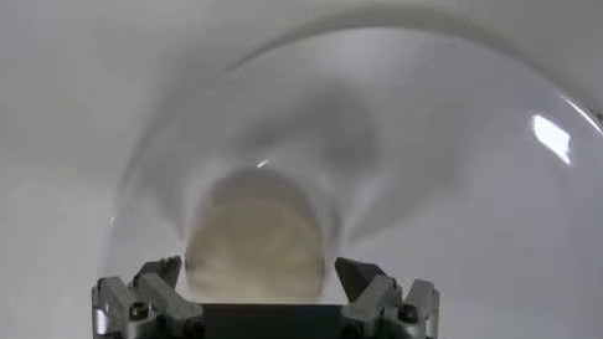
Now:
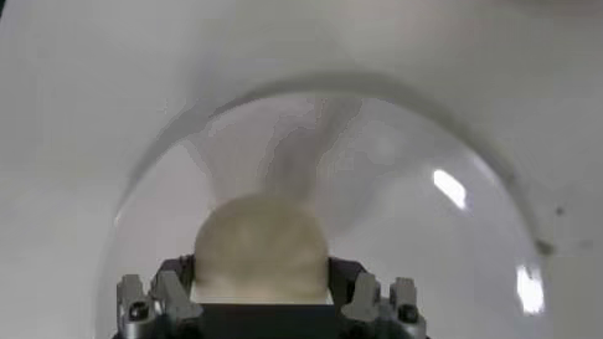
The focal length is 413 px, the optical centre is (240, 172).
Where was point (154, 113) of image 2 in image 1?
[144, 86]
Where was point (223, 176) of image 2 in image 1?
[234, 152]
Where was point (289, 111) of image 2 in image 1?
[305, 62]
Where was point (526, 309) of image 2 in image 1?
out of view
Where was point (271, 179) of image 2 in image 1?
[291, 149]
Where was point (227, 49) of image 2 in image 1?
out of view
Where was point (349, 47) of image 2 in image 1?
out of view
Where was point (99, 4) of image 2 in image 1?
out of view
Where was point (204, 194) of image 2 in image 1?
[212, 175]
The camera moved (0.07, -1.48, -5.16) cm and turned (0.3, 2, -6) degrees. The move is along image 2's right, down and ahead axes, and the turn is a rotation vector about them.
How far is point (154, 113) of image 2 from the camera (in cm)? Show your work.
Match in image 1: (144, 86)
Lens distortion: small
Corrected for the turn = (144, 86) rotated by (-0.3, -2, 6) degrees = (138, 77)
Parallax in y = 77 - 113 = -36 px
Pixels from centre = 77 - 172 = -95 px
Depth = (focal length · move down - pixels from centre · move ahead) / parallax = (413 · (-1.48) - (-95) · (-5.16)) / (-36) = (-611.24 - 490.2) / (-36) = -1101.44 / (-36) = 30.6 cm
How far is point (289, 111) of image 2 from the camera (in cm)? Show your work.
Match in image 1: (305, 62)
Lens distortion: small
Corrected for the turn = (305, 62) rotated by (-0.3, -2, 6) degrees = (301, 71)
Parallax in y = 71 - 111 = -40 px
Pixels from centre = 71 - 172 = -101 px
Depth = (focal length · move down - pixels from centre · move ahead) / parallax = (413 · (-1.48) - (-101) · (-5.16)) / (-40) = (-611.24 - 521.16) / (-40) = -1132.4 / (-40) = 28.3 cm
